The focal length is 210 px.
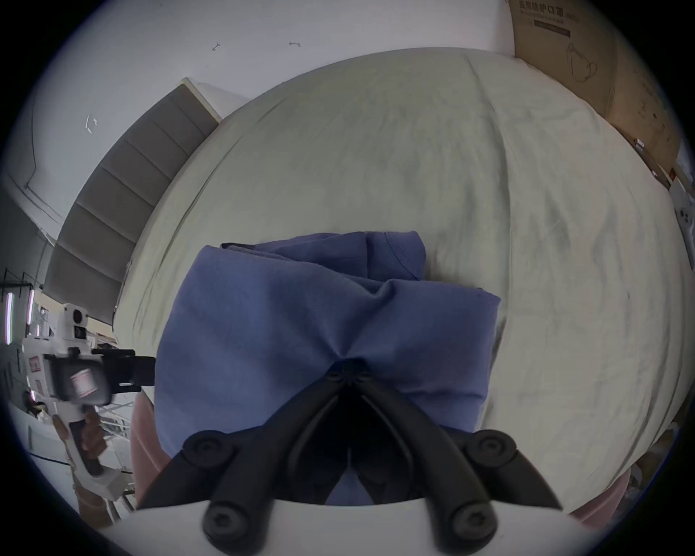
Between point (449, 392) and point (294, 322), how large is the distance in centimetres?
9.1

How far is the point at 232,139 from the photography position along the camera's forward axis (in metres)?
0.394

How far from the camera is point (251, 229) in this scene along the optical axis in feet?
0.638

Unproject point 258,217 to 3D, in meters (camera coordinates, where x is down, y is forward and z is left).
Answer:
(-0.064, 0.198, 0.094)

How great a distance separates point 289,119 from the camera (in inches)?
11.81

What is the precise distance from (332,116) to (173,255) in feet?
1.099

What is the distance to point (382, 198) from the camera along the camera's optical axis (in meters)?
0.152

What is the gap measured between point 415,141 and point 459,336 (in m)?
0.182

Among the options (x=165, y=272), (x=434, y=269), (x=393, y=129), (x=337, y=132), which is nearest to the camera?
(x=434, y=269)

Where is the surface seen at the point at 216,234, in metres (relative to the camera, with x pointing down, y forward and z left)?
(-0.055, 0.221, 0.164)

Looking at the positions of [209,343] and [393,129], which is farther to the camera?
[393,129]

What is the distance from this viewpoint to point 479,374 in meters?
0.082

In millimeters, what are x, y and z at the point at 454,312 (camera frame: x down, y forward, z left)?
(17, 93, -53)

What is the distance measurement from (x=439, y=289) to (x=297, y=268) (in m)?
0.077

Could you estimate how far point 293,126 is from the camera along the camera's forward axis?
27.3cm

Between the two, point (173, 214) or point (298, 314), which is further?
point (173, 214)

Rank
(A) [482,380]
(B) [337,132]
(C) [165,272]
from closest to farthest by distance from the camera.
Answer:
(A) [482,380], (B) [337,132], (C) [165,272]

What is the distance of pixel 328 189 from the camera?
176mm

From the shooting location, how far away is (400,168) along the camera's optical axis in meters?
0.159

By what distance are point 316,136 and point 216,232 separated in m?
0.181

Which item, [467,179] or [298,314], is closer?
[298,314]

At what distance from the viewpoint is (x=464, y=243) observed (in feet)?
0.385

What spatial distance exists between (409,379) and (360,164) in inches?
7.09
